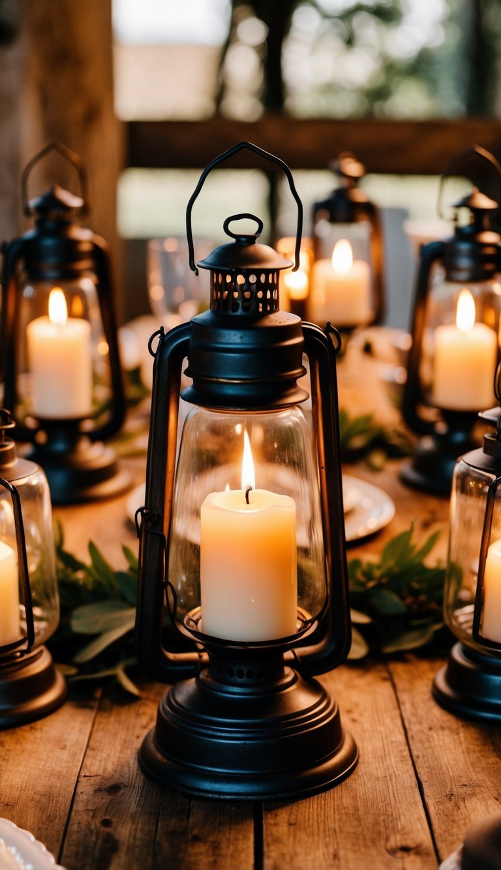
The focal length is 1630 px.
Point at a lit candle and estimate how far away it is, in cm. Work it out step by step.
Position in the image: (249, 561)
Edge pixels: (245, 433), (249, 639)
Span in pixels = √((249 - 245)² + (639 - 433)²) = 206 px
Actual span ≈ 10.5 cm
Distance = focal length × actual span / span in pixels = 1630 × 10.5 / 206 = 83.1 cm
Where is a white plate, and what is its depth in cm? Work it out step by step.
Position in the image: (356, 506)
Edge pixels: (129, 500), (393, 508)
Span in pixels = √((393 - 129)² + (508 - 500)²) = 264 px
Actual span ≈ 19.2 cm
Distance = focal length × actual span / span in pixels = 1630 × 19.2 / 264 = 118.5 cm
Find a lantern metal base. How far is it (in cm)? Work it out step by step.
Position in the image: (249, 733)
Edge pixels: (148, 733), (349, 735)
Span in pixels = √((349 - 148)² + (735 - 733)²) = 201 px
Actual span ≈ 10.4 cm
Distance = focal length × actual span / span in pixels = 1630 × 10.4 / 201 = 84.3 cm
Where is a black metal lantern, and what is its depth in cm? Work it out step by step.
Position in the image: (246, 538)
Edge pixels: (241, 147), (246, 794)
Span in pixels = √((246 - 241)² + (794 - 147)²) = 647 px
Actual span ≈ 33.2 cm
Distance = focal length × actual span / span in pixels = 1630 × 33.2 / 647 = 83.6 cm
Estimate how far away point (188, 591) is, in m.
0.865
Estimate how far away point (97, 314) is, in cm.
131.4
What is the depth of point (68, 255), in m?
1.226
